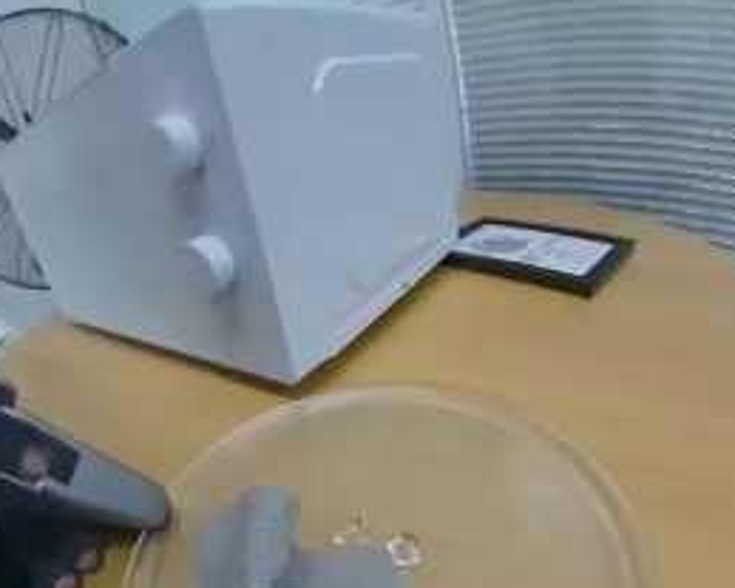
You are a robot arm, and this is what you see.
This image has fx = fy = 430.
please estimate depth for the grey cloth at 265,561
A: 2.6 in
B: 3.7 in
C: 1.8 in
B
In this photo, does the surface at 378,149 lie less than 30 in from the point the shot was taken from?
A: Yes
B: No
A
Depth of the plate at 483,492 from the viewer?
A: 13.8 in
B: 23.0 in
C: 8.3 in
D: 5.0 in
C
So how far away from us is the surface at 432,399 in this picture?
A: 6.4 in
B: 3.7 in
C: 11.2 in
C
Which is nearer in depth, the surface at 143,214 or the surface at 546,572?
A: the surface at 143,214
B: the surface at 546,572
B
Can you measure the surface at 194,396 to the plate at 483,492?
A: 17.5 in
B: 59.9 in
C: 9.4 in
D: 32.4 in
C
